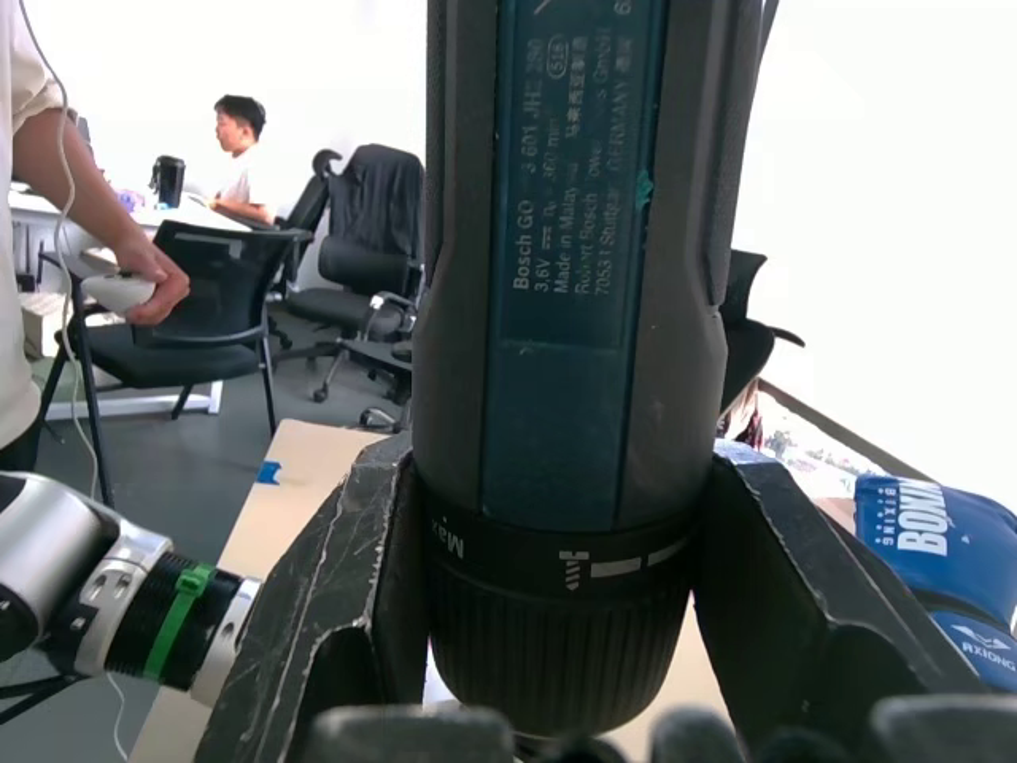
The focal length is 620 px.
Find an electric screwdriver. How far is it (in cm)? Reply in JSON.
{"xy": [569, 348], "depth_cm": 6.4}
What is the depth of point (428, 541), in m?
0.078
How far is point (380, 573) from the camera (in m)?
0.061
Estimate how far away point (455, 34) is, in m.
0.060
